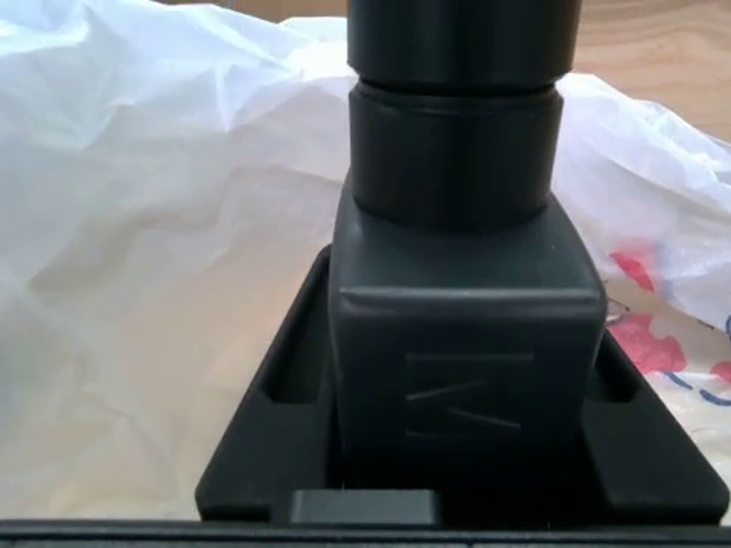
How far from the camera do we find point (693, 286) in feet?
0.588

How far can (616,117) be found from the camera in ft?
0.610

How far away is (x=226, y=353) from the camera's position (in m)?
0.181

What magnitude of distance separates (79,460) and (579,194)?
0.613 ft

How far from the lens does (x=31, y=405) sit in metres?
0.119

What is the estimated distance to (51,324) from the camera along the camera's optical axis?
0.401ft

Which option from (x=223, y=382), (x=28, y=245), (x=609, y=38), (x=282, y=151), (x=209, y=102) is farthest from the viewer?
(x=609, y=38)

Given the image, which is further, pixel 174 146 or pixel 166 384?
pixel 166 384

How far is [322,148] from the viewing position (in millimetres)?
161

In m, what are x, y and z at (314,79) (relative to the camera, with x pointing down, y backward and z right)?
(-0.055, -0.142, -0.014)

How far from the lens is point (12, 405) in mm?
115

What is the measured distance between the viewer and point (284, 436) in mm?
72

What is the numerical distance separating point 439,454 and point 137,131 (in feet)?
0.339

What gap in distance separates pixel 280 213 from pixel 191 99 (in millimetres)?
52

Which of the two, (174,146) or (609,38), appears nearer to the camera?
(174,146)

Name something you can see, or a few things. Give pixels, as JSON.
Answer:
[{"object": "black square-bodied bottle", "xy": [454, 289]}]

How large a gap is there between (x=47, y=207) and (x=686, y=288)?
0.663 ft

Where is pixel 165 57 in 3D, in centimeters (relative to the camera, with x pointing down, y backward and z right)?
(-5.3, -12.5, -4.9)
